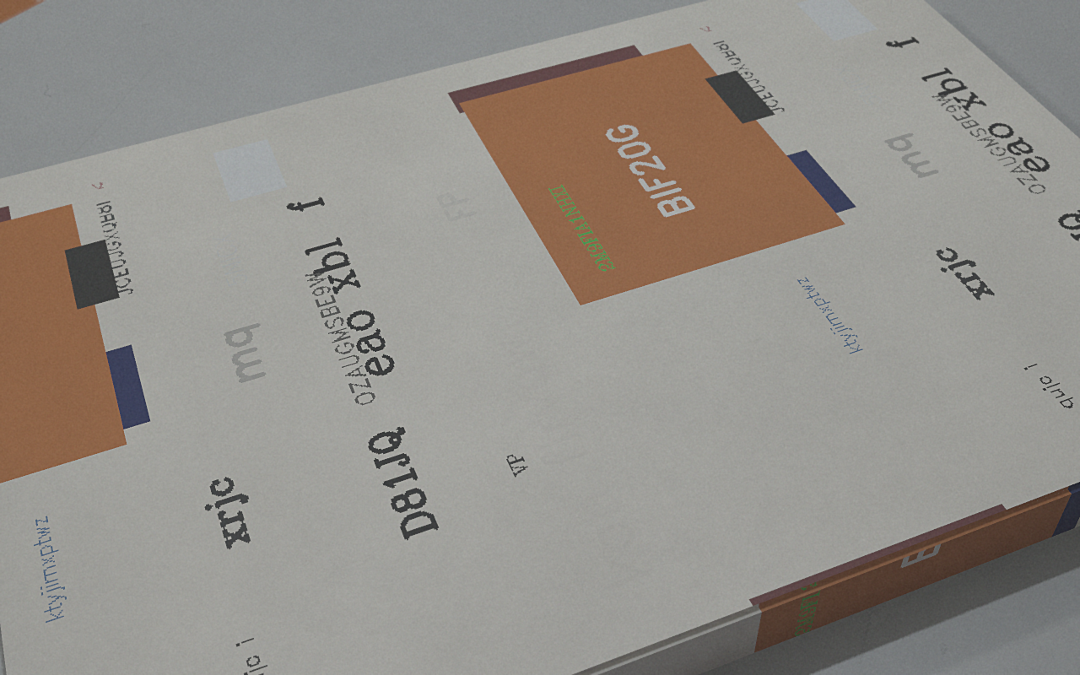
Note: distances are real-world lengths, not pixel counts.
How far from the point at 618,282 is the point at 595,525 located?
56 mm

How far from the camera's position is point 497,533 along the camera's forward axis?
0.681ft

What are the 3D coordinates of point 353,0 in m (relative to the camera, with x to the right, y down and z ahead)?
(-0.050, -0.090, 0.342)

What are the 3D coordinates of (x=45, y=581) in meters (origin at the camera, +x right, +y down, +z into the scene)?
(-0.078, 0.039, 0.204)

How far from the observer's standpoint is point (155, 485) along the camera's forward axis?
0.709 ft

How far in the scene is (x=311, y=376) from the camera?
0.761 feet

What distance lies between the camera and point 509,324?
0.24 meters

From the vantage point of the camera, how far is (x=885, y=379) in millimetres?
228

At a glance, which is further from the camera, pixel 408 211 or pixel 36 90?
pixel 36 90

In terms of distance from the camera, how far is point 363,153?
0.28m

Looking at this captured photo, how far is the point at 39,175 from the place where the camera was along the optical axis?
27.3 cm

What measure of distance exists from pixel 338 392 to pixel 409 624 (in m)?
0.05

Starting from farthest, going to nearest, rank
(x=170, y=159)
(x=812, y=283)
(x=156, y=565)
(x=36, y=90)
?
(x=36, y=90) → (x=170, y=159) → (x=812, y=283) → (x=156, y=565)

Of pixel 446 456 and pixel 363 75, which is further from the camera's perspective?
pixel 363 75

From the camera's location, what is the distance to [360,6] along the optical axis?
34.0cm

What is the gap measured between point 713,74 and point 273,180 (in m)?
0.10

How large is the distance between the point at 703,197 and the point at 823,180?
0.03m

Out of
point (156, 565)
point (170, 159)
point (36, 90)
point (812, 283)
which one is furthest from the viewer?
point (36, 90)

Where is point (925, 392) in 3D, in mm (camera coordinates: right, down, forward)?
(68, 10, 226)

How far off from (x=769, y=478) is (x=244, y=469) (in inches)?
3.48

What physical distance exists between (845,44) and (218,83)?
15.2cm

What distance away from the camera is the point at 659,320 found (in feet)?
0.79

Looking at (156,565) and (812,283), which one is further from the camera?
(812,283)
